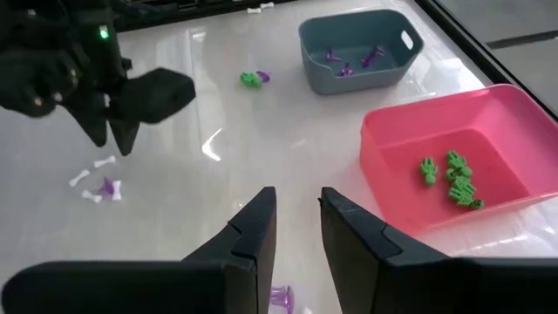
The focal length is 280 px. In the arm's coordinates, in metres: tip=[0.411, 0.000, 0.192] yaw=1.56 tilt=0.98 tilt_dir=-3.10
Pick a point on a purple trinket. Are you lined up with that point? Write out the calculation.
Purple trinket: pixel (281, 299)
Going straight down, the gripper lands at: (303, 293)
Error right in the image ≈ -0.021 m
Error up in the image ≈ -0.005 m
Image right, in the arm's axes = (cos(yaw), sin(yaw)) = (cos(1.56), sin(1.56)) = (0.011, 1.000)
Image up, in the arm's axes = (-sin(yaw), cos(yaw)) = (-1.000, 0.011)
Move = error right · image right + error up · image up = -0.021 · (0.011, 1.000) + (-0.005) · (-1.000, 0.011) = (0.005, -0.021) m
New position = tip + move = (0.411, 0.000) + (0.005, -0.021) = (0.416, -0.021) m
Distance to move = √(0.005² + (-0.021)²) = 0.022 m
Lined up (within 0.02 m)? 0.022 ≥ 0.02, so no
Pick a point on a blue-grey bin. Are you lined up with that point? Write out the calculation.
Blue-grey bin: pixel (397, 71)
Going straight down, the gripper lands at: (303, 293)
Error right in the image ≈ 0.135 m
Error up in the image ≈ 0.254 m
Image right, in the arm's axes = (cos(yaw), sin(yaw)) = (cos(1.56), sin(1.56)) = (0.011, 1.000)
Image up, in the arm's axes = (-sin(yaw), cos(yaw)) = (-1.000, 0.011)
Move = error right · image right + error up · image up = 0.135 · (0.011, 1.000) + 0.254 · (-1.000, 0.011) = (-0.253, 0.138) m
New position = tip + move = (0.411, 0.000) + (-0.253, 0.138) = (0.158, 0.138) m
Distance to move = √((-0.253)² + 0.138²) = 0.288 m
Lined up (within 0.02 m)? 0.288 ≥ 0.02, so no
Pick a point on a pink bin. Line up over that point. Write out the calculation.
Pink bin: pixel (514, 113)
Going straight down, the gripper lands at: (303, 293)
Error right in the image ≈ 0.242 m
Error up in the image ≈ 0.170 m
Image right, in the arm's axes = (cos(yaw), sin(yaw)) = (cos(1.56), sin(1.56)) = (0.011, 1.000)
Image up, in the arm's axes = (-sin(yaw), cos(yaw)) = (-1.000, 0.011)
Move = error right · image right + error up · image up = 0.242 · (0.011, 1.000) + 0.170 · (-1.000, 0.011) = (-0.167, 0.244) m
New position = tip + move = (0.411, 0.000) + (-0.167, 0.244) = (0.244, 0.244) m
Distance to move = √((-0.167)² + 0.244²) = 0.296 m
Lined up before the move (within 0.02 m)? 0.296 ≥ 0.02, so no
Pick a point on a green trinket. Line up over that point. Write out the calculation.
Green trinket: pixel (251, 78)
Going straight down, the gripper lands at: (303, 293)
Error right in the image ≈ -0.060 m
Error up in the image ≈ 0.280 m
Image right, in the arm's axes = (cos(yaw), sin(yaw)) = (cos(1.56), sin(1.56)) = (0.011, 1.000)
Image up, in the arm's axes = (-sin(yaw), cos(yaw)) = (-1.000, 0.011)
Move = error right · image right + error up · image up = -0.060 · (0.011, 1.000) + 0.280 · (-1.000, 0.011) = (-0.281, -0.057) m
New position = tip + move = (0.411, 0.000) + (-0.281, -0.057) = (0.130, -0.057) m
Distance to move = √((-0.281)² + (-0.057)²) = 0.287 m
Lined up before the move (within 0.02 m)? 0.287 ≥ 0.02, so no
